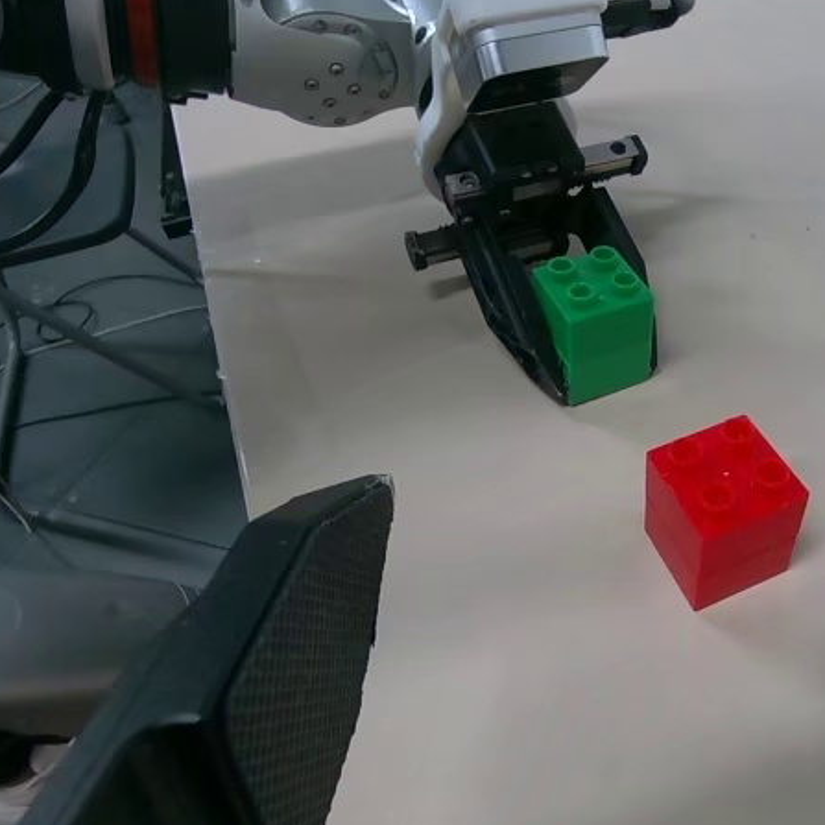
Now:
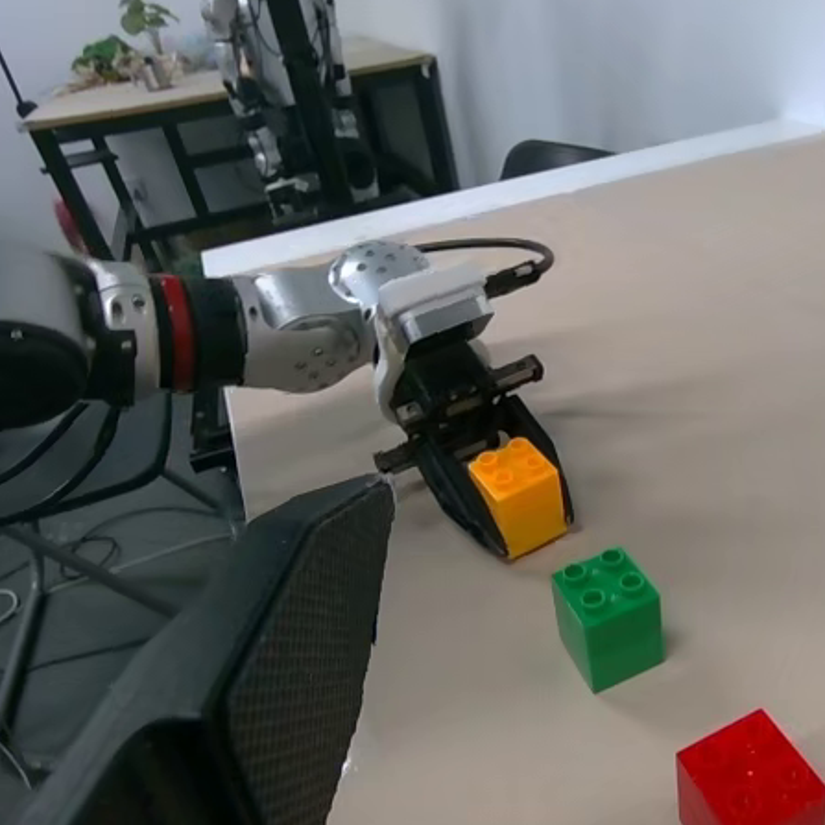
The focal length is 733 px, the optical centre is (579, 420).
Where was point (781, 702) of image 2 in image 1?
[768, 426]
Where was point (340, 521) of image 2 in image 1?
on the gripper
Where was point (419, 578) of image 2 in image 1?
[385, 296]
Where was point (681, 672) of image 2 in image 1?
[664, 395]
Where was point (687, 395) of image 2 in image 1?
[694, 127]
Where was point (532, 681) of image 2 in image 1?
[502, 397]
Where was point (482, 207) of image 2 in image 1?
out of view
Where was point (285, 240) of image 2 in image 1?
out of view
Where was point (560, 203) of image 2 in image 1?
out of view
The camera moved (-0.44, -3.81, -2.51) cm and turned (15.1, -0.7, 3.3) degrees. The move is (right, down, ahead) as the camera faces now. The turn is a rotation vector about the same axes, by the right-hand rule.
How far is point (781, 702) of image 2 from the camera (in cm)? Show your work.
Same point in image 1: (768, 426)
Lens distortion: small
Corrected for the turn = (768, 426) rotated by (-15.1, 0.7, -3.3) degrees = (790, 613)
Disparity in y = 613 - 702 = -89 px
Pixels from centre = 613 - 420 = 193 px
Depth = (focal length * move down - pixels from centre * move ahead) / disparity = (733 * (-3.81) - 193 * (-2.51)) / (-89) = (-2792.73 - (-484.43)) / (-89) = -2308.3 / (-89) = 25.9 cm
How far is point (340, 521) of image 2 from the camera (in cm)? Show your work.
Same point in image 1: it moves with the camera, so can't triangulate
Depth by eye: about 8.0 cm
